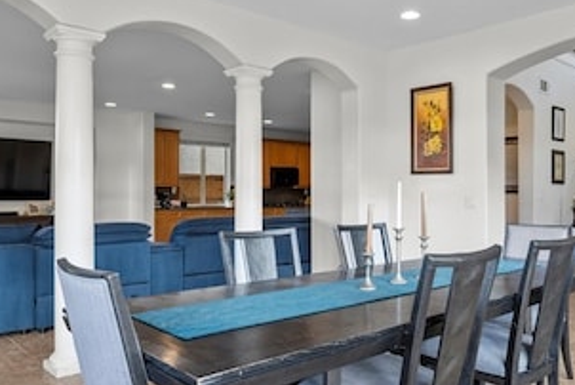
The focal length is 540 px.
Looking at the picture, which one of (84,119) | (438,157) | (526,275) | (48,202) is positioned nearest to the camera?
(526,275)

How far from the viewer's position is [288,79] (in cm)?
694

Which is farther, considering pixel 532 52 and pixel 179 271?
pixel 179 271

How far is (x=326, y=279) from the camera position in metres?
2.76

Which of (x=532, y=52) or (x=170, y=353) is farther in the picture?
(x=532, y=52)

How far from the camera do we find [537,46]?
4189mm

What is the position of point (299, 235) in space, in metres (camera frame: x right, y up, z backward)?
(0.17, -0.48, -6.16)

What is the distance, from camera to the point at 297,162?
1218cm

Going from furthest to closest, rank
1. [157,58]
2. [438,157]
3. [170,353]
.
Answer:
[157,58]
[438,157]
[170,353]

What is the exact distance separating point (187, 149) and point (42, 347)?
24.1 feet

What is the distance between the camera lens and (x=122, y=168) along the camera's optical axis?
32.0ft

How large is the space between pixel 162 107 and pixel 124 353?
26.8ft

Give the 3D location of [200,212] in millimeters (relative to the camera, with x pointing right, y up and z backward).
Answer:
(-1550, -362, -10394)

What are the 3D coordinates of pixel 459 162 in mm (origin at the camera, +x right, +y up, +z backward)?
(1626, 280, -4852)

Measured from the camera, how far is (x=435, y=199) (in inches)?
199

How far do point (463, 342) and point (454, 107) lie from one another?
11.4 ft

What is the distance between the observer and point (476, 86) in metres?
4.71

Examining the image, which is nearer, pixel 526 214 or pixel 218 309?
pixel 218 309

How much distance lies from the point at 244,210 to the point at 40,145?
593 cm

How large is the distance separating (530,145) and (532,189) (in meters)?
0.61

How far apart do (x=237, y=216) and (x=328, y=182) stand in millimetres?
1668

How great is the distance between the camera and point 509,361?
2.13 m

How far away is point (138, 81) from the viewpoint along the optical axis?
7314mm
